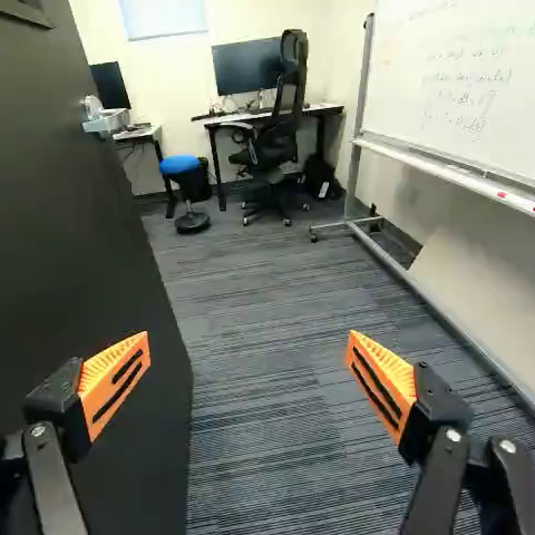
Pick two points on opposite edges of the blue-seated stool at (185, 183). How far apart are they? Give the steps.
Actual size ≈ 60.8 cm
Endpoints: (182, 155), (191, 232)
Size in the image = √((191 − 182)² + (232 − 155)²) = 78 px
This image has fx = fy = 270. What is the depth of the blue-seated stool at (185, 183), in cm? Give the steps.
Distance from the camera = focal length × actual size / size in the image = 270 × 60.8 / 78 = 210.5 cm
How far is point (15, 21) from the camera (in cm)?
34.6
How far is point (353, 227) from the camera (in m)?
1.91
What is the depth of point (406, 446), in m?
0.12
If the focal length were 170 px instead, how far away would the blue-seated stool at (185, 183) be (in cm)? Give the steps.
Distance from the camera = focal length × actual size / size in the image = 170 × 60.8 / 78 = 132.5 cm
